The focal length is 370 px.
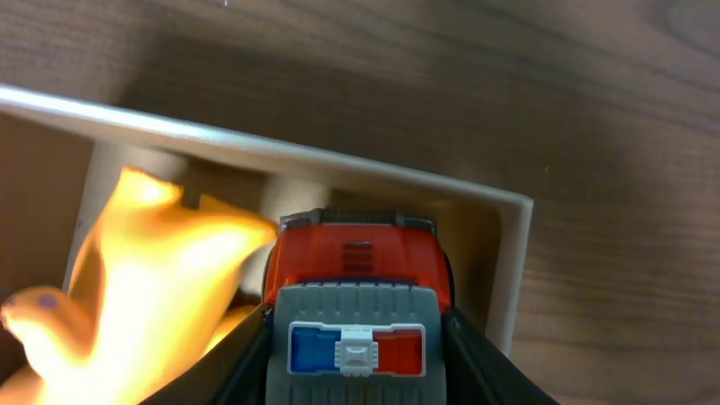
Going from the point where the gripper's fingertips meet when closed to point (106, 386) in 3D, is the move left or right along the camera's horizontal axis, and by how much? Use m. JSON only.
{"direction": "left", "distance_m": 0.093}

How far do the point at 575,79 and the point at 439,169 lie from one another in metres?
0.104

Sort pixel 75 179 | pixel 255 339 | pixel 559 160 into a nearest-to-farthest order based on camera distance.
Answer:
1. pixel 255 339
2. pixel 75 179
3. pixel 559 160

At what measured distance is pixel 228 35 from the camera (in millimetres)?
202

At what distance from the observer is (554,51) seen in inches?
8.75

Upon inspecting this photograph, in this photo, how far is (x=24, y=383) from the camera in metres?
0.143

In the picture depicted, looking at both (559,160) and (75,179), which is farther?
(559,160)

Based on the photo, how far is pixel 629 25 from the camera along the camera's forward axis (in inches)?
8.99

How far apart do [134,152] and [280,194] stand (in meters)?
0.080

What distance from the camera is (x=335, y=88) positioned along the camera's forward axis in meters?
0.207

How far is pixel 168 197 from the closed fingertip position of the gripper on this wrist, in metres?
0.099

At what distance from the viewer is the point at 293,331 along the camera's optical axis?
77 millimetres

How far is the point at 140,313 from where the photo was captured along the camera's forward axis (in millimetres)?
135

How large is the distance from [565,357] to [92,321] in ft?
0.799

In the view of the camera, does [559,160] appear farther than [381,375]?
Yes

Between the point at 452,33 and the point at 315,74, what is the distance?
0.086 m

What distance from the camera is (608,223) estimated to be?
0.223m

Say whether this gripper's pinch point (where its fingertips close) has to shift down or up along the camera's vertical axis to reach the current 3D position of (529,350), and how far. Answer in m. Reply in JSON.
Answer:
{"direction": "down", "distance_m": 0.054}

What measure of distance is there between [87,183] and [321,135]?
12.7cm

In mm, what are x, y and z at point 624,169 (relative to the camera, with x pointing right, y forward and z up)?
(167, 225, 20)

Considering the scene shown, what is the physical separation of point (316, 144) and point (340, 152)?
14mm

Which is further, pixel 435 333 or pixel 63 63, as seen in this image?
pixel 63 63

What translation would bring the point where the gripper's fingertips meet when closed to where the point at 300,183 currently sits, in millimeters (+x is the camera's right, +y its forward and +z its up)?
(-31, 107, 44)

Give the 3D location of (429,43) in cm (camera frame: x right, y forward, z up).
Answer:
(4.3, 21.4, 9.3)

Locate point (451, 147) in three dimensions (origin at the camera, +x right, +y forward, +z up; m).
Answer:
(0.056, 0.214, 0.031)

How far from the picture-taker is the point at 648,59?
229 mm

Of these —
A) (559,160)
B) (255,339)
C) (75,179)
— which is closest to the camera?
(255,339)
